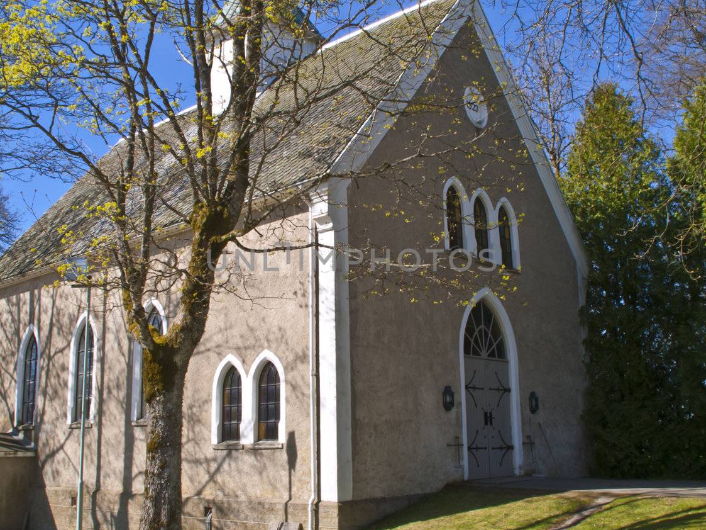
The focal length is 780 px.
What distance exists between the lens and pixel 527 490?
13021 mm

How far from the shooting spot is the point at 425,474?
13.5 meters

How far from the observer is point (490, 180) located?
1667 centimetres

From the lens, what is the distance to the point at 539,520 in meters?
11.3

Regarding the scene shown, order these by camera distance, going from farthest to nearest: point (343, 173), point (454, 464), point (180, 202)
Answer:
point (180, 202) → point (454, 464) → point (343, 173)

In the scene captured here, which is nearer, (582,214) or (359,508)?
(359,508)

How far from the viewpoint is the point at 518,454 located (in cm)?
1590

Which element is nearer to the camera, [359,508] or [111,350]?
[359,508]

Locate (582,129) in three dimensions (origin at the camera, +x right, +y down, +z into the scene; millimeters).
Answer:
(4703, -2778, 15916)

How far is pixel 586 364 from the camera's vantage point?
724 inches

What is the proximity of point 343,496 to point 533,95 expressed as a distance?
6552 millimetres

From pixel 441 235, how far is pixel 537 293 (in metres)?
4.49

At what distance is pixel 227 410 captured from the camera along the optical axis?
47.0ft

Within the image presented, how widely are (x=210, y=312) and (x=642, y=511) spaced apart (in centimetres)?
824

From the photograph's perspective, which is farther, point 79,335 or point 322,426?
point 79,335

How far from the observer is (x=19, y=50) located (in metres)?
10.1

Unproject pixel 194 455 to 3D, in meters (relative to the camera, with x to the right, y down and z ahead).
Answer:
(-2.95, 3.54, 14.49)

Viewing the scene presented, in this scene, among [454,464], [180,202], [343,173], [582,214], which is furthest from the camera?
[582,214]

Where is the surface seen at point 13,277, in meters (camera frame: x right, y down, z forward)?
(-8.76, 0.33, 20.01)

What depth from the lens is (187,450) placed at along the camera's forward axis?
14741 mm

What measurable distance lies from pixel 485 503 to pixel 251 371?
4.54 meters

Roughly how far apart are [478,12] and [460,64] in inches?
53.1

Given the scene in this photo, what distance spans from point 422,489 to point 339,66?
9664 mm
